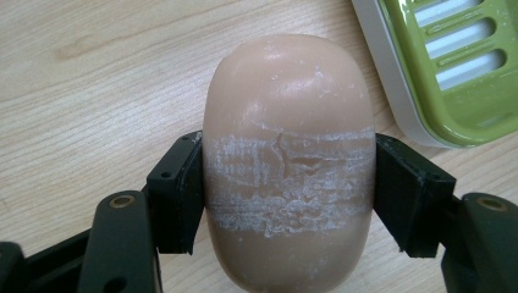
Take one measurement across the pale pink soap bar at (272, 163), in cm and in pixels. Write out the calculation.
True size ≈ 4.7 cm
Edges: (204, 163), (374, 163)
Size in pixels = 374 - 204 = 170 px
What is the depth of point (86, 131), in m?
0.135
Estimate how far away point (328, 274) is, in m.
0.076
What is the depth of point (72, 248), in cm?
6.2
